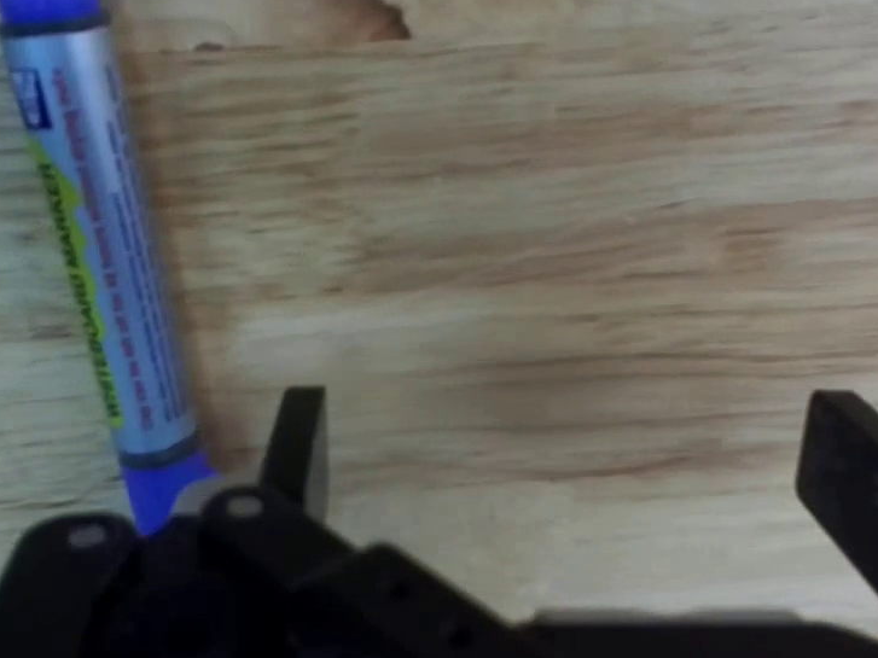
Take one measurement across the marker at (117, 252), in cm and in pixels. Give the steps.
Actual span: about 1.6 cm
Edge pixels: (64, 264), (154, 244)
Span in the image = sqrt((154 - 64)^2 + (264 - 244)^2) = 92 px
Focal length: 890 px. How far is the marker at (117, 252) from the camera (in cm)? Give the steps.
Distance from the camera = focal length * actual span / span in the image = 890 * 1.6 / 92 = 15.5 cm
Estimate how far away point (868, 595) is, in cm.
23.1
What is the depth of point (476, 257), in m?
0.19
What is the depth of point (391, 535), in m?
0.22
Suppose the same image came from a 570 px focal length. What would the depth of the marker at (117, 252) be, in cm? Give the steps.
Distance from the camera = focal length * actual span / span in the image = 570 * 1.6 / 92 = 9.9 cm
